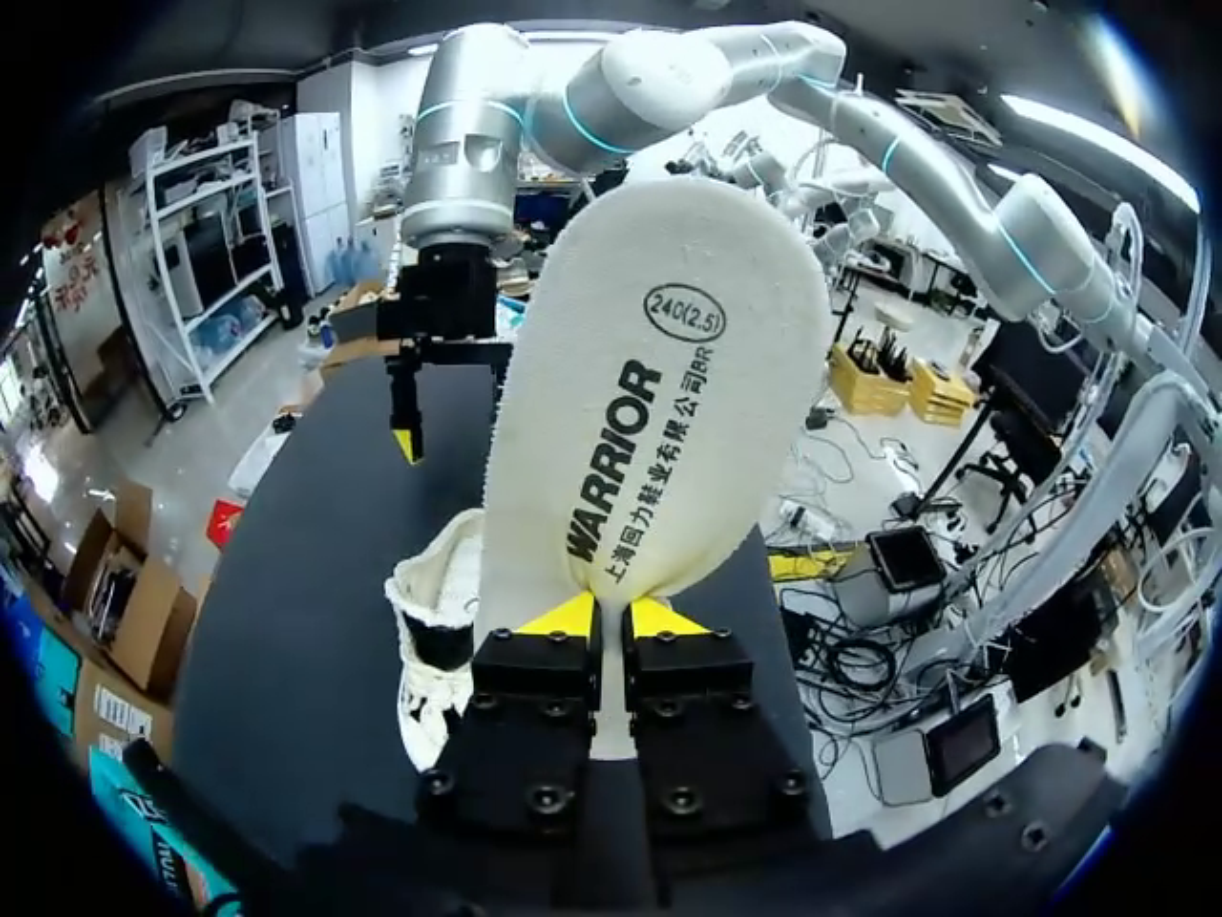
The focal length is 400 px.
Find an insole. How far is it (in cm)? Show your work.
Pixel: (663, 381)
Endpoints: (509, 374), (770, 491)
Span in the image = sqrt((770 - 509)^2 + (491 - 374)^2) = 286 px
True span ≈ 6.8 cm
Distance from the camera = focal length * true span / span in the image = 400 * 6.8 / 286 = 9.5 cm
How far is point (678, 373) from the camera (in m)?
0.09
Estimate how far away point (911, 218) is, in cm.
340.7
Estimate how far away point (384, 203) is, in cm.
319.9
